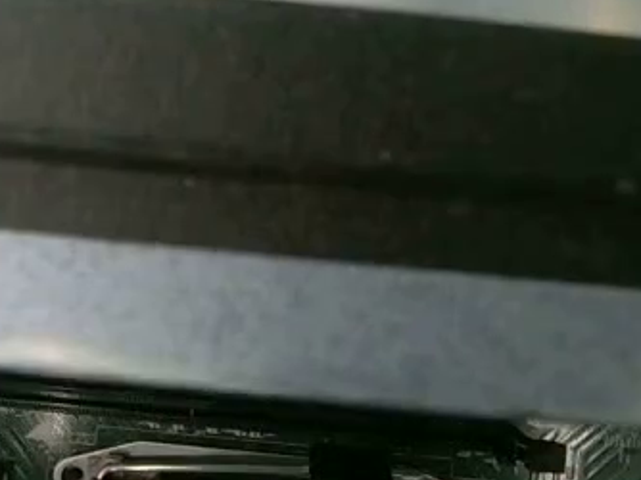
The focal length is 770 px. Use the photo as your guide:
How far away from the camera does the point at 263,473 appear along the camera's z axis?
0.601ft

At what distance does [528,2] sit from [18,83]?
19.9 cm

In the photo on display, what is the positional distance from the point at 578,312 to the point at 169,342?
1.9 centimetres

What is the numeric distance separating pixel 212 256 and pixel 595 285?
0.060 ft

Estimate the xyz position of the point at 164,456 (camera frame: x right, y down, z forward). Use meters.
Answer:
(-0.037, 0.051, 0.183)

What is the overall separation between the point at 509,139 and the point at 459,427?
160 millimetres

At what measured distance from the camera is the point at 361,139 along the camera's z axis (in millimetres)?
35

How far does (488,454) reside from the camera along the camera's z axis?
187 millimetres

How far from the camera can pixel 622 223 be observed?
3.6 cm

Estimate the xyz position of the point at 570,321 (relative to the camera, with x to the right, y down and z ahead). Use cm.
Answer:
(1.2, 0.4, 3.7)

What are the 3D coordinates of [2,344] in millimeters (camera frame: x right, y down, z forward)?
(-15, 5, 36)

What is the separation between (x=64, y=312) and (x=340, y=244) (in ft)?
0.044

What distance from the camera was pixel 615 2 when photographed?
21.1 centimetres

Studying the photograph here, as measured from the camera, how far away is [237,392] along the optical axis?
0.119ft

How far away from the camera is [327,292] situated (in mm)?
36

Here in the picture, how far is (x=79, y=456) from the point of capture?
183mm

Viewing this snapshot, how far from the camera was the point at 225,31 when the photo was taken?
0.114 feet

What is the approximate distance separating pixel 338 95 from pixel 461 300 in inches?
0.44
